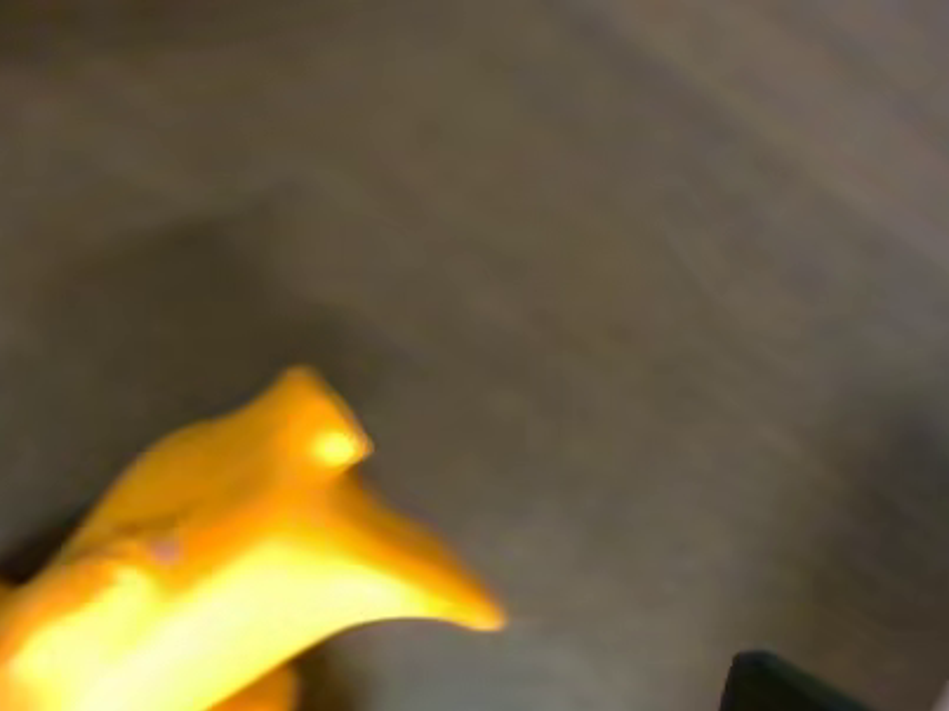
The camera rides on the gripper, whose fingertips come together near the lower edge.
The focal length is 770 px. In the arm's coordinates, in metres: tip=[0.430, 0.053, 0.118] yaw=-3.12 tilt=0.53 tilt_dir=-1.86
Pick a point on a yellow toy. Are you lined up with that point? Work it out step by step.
Yellow toy: at (239, 554)
Spot straight below the gripper: (300, 597)
Gap right in the image ≈ -0.014 m
Gap up in the image ≈ 0.010 m
Image right, in the arm's axes = (cos(yaw), sin(yaw)) = (cos(-3.12), sin(-3.12)) = (-1.000, -0.022)
Image up, in the arm's axes = (-sin(yaw), cos(yaw)) = (0.022, -1.000)
Move = gap right · image right + gap up · image up = -0.014 · (-1.000, -0.022) + 0.010 · (0.022, -1.000) = (0.014, -0.010) m
Goal = tip + move = (0.430, 0.053) + (0.014, -0.010) = (0.444, 0.043) m
Distance to move = √(0.014² + (-0.010)²) = 0.017 m
Lined up (within 0.02 m)? 0.017 < 0.02, so yes
